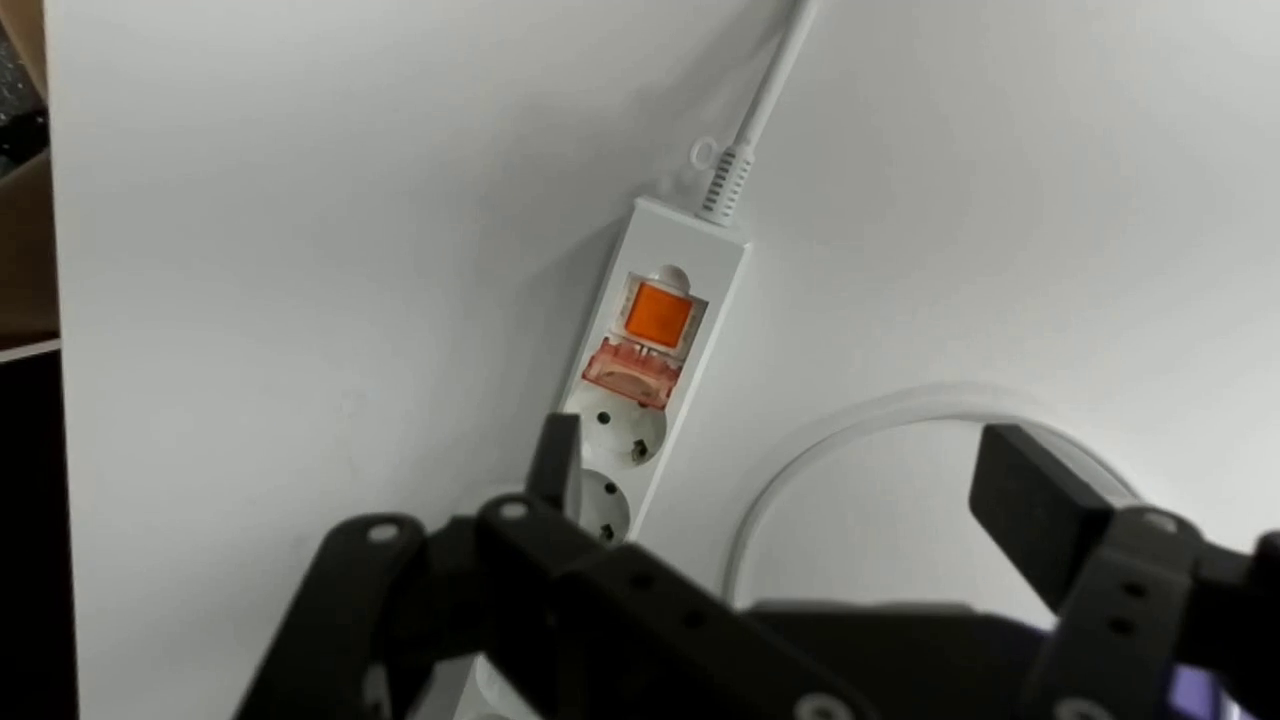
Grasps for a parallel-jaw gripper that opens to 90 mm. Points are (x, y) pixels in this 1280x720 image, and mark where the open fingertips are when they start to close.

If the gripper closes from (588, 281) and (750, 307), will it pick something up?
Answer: Yes

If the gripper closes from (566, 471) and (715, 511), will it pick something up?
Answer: No

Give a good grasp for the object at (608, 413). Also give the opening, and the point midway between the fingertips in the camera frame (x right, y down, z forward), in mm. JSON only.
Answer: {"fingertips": [[585, 283], [741, 343]], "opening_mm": 71, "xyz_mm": [8, -21, 310]}

